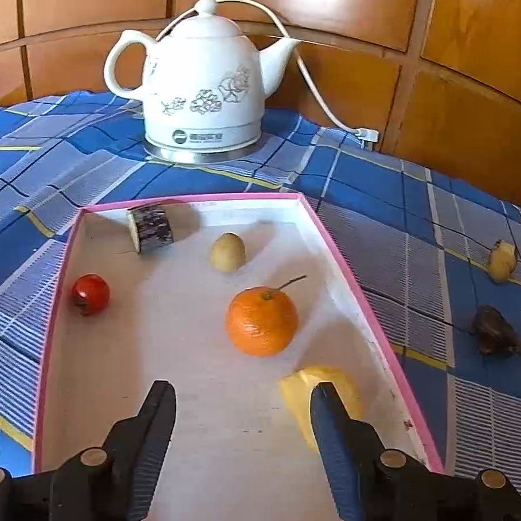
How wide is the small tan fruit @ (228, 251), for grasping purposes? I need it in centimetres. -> 2.6
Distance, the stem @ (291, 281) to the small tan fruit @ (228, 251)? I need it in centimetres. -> 5.1
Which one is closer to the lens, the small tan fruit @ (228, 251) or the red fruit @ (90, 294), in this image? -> red fruit
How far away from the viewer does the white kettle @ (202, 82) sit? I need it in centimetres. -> 32.1
